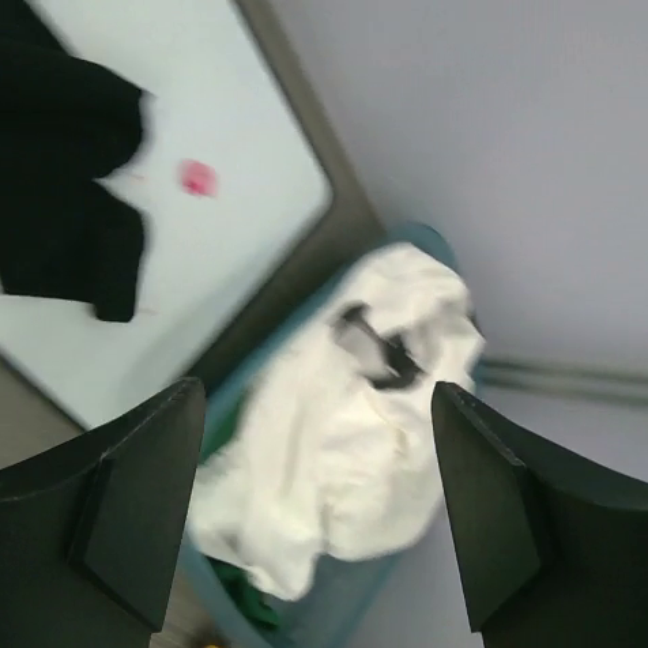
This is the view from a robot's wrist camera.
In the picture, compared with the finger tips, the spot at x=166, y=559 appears lower.
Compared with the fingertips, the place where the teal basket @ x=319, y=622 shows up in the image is lower.
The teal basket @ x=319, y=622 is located 0.345 metres from the end effector's fingertips.
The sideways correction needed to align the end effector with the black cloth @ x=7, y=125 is 0.169 metres to the left.
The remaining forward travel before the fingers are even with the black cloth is 0.181 metres.
